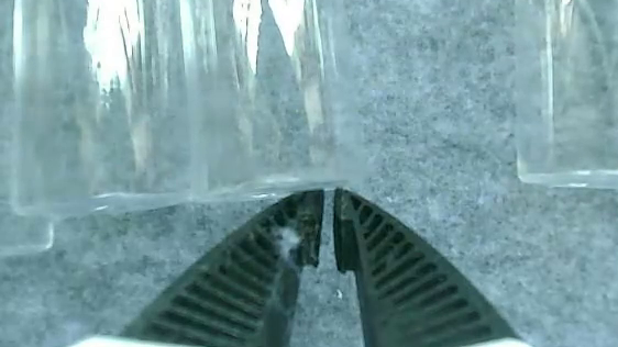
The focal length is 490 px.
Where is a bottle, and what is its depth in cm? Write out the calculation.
Location: (275, 126)
Opposite edges: (184, 24), (341, 9)
Size in pixels = √((341 − 184)² + (24 − 9)²) = 158 px
Actual size ≈ 4.6 cm
Depth = focal length × actual size ÷ size in pixels = 490 × 4.6 ÷ 158 = 14.3 cm
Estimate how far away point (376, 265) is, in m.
0.10
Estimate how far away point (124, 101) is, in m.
0.15
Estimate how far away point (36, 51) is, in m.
0.14
